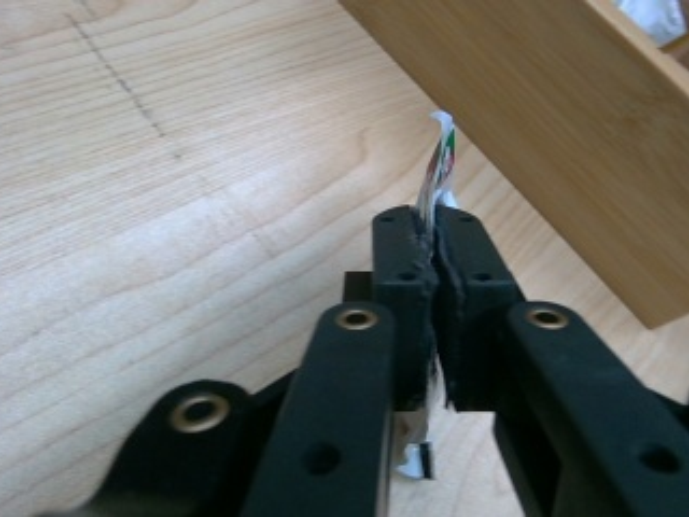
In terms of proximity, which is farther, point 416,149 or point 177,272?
point 416,149

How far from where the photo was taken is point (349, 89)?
0.203 meters

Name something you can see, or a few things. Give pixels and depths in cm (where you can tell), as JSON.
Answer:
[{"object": "packet", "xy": [438, 162]}, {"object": "box wall", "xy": [601, 138], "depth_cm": 16.2}]

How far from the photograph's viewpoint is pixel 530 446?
0.068 meters

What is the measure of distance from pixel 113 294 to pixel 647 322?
196 millimetres

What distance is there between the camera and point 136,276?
0.142m

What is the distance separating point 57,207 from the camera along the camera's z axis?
14.5 centimetres

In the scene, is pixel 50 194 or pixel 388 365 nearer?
pixel 388 365

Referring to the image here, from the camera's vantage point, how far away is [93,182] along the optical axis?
0.152 metres

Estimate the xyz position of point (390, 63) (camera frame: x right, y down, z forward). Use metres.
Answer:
(0.022, -0.092, 0.219)

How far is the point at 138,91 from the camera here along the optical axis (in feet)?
0.567

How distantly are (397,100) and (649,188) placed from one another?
109 mm

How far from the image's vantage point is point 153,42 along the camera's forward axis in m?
0.186

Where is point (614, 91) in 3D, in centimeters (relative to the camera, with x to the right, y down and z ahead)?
(9.3, -5.8, 15.2)

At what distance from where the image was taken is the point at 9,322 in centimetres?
12.8

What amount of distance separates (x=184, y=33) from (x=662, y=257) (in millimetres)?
205

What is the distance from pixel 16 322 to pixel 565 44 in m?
0.189

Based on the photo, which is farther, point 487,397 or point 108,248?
point 108,248
